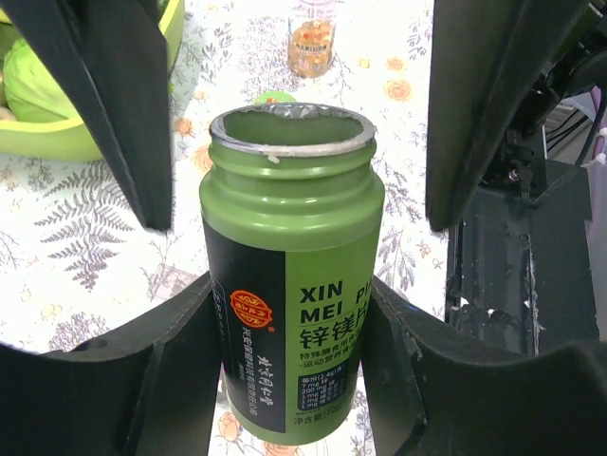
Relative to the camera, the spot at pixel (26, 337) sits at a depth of 29.3 cm.
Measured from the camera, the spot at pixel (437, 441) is 6.7 cm away.
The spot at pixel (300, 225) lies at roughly 8.0 cm from the camera.
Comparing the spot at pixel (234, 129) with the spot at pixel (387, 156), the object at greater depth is the spot at pixel (387, 156).
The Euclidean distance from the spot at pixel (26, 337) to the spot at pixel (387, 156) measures 36.0 cm.
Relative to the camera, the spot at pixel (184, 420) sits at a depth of 9.0 cm.
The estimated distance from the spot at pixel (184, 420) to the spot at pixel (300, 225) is 5.6 cm.
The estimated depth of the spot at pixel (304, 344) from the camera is 9.8 cm.
